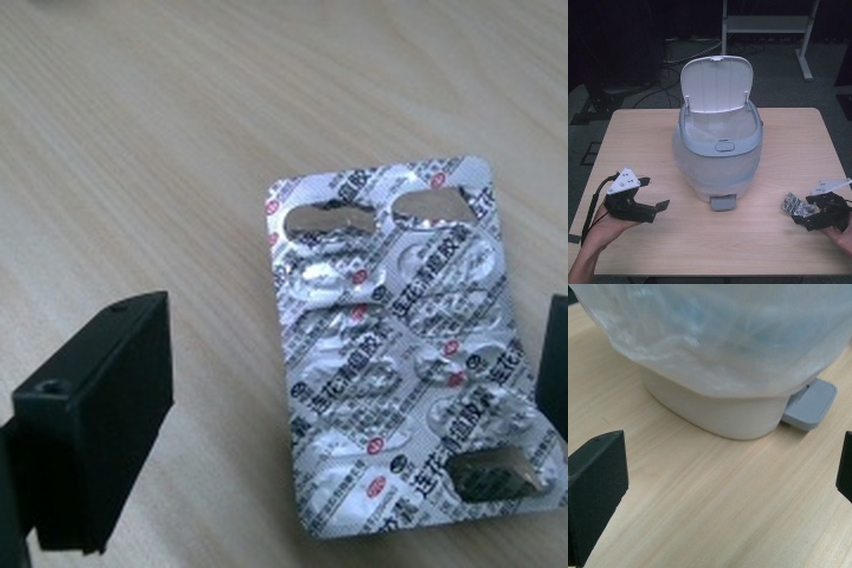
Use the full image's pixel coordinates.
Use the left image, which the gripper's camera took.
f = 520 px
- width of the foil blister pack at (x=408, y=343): 0.057 m
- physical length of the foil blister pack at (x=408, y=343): 0.083 m
